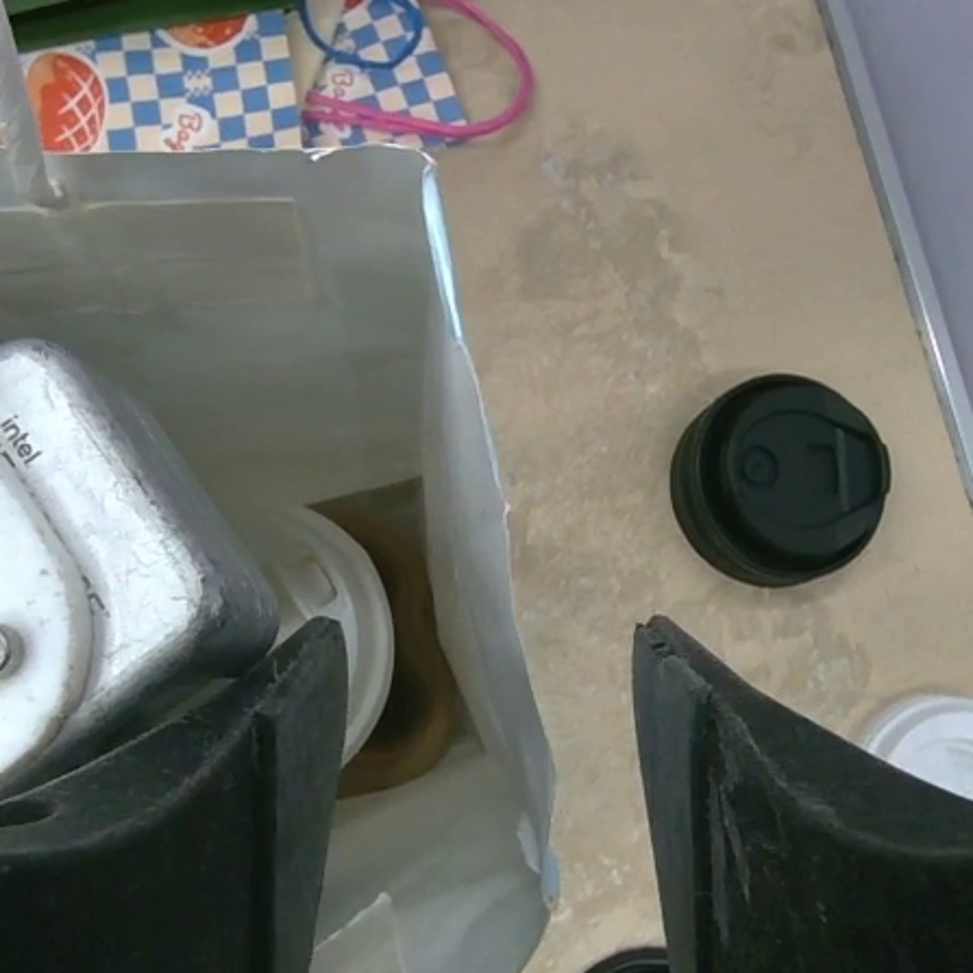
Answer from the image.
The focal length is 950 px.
The lateral correction needed for the black lid at (x=780, y=479) is to the right.
Relative to my fingers, the white lid at (x=969, y=758) is on my right.
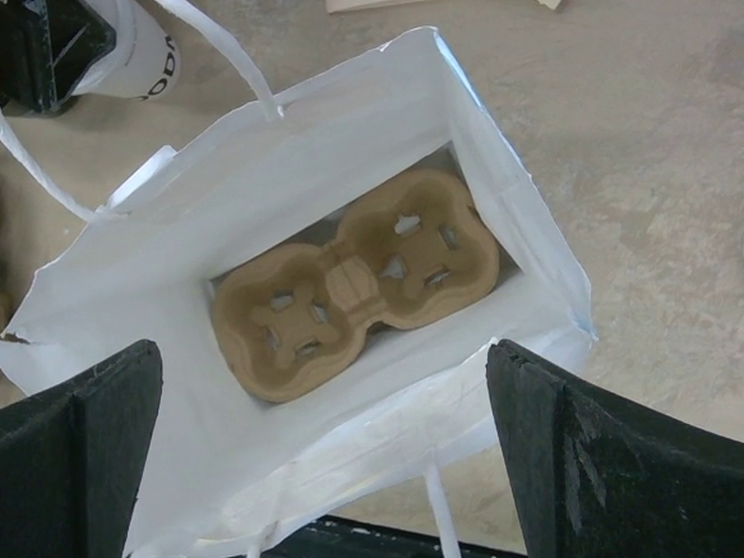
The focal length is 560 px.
The lateral correction needed for the brown pulp carrier at (x=359, y=284) is to the right.
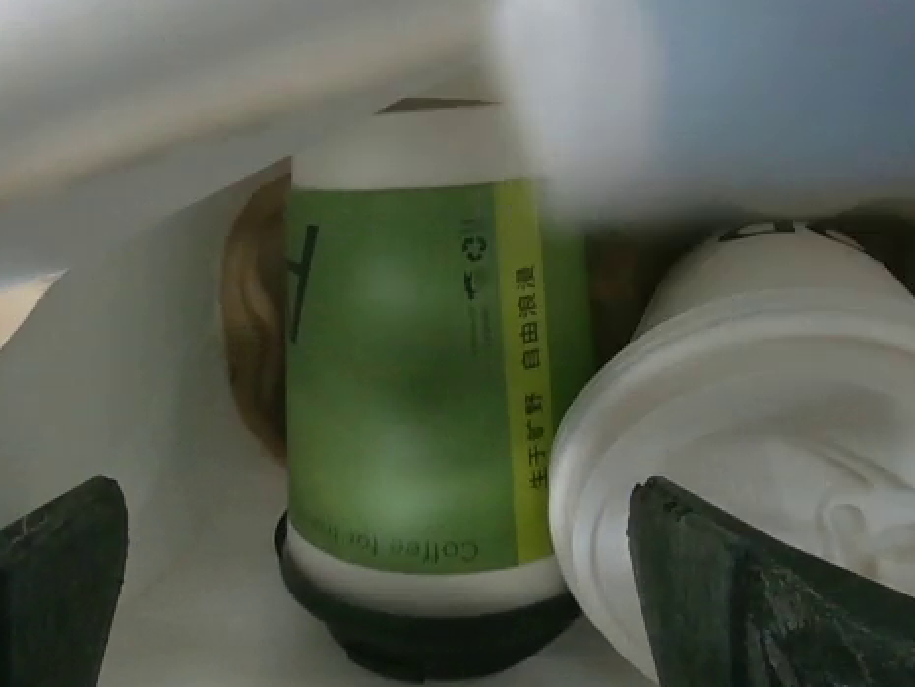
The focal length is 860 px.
The lateral correction needed for the white lid is to the right.
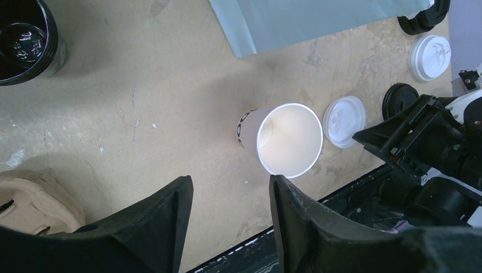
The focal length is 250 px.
The lateral correction needed for the black cup at (x=25, y=40) is to the left.
